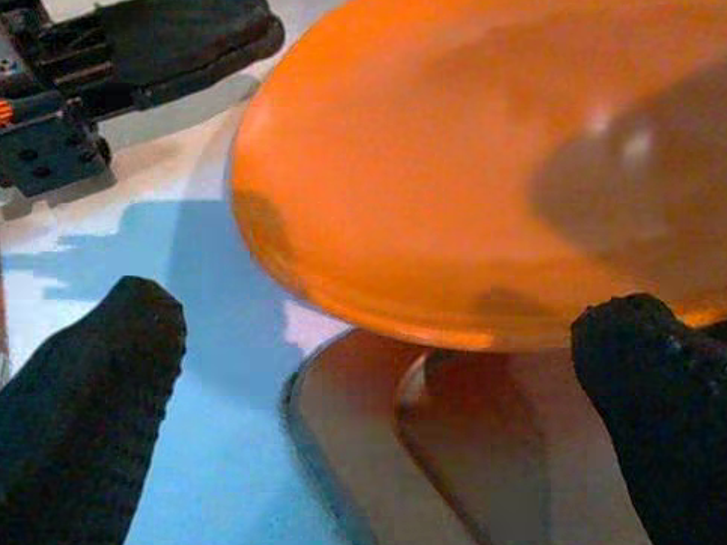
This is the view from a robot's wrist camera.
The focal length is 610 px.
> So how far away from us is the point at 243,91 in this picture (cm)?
From where the picture was taken, the point at 243,91 is about 29.1 cm away.
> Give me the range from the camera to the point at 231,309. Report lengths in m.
Along the camera's viewing axis, the point at 231,309 is 0.189 m out.
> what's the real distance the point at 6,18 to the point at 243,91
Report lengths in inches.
The real-world distance between the point at 6,18 and the point at 243,91 is approximately 4.8 in.
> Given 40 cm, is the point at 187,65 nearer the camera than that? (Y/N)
Y
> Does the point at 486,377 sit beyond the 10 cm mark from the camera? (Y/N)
Y
